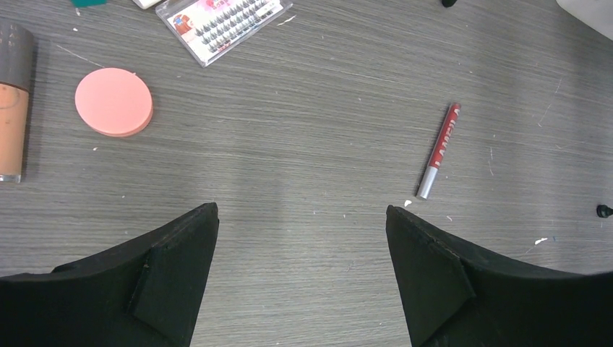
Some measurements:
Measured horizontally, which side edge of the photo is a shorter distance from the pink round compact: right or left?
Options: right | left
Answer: left
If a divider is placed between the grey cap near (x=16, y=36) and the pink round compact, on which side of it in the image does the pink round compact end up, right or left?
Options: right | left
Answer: right
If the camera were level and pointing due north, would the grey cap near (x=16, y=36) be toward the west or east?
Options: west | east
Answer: west
